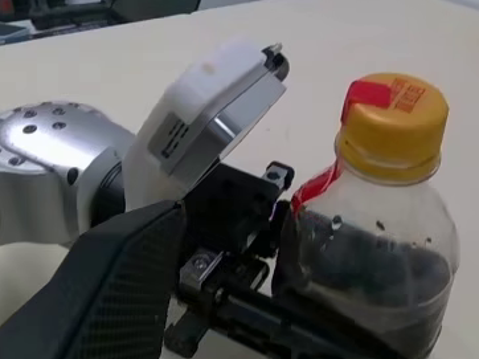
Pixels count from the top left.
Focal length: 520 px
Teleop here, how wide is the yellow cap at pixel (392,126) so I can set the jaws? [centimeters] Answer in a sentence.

The yellow cap at pixel (392,126) is roughly 3.2 centimeters across.

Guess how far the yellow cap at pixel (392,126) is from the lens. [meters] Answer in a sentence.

The z-distance from the camera to the yellow cap at pixel (392,126) is 0.154 meters.

